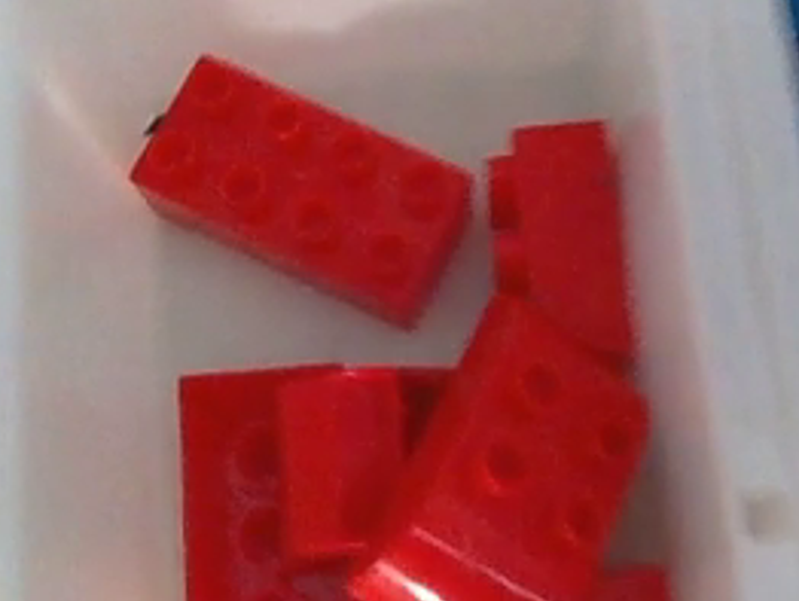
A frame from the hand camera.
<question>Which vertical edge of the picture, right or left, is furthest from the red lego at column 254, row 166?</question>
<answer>right</answer>
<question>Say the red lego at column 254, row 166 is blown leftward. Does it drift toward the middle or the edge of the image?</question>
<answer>the edge</answer>
